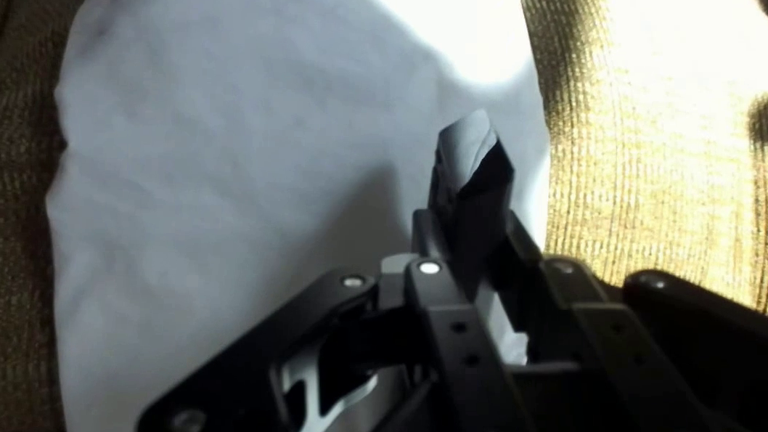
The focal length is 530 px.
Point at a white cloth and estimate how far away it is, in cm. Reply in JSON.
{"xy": [284, 49], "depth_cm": 20.2}
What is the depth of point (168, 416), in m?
0.082
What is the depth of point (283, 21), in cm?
20.6
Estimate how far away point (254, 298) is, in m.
0.193
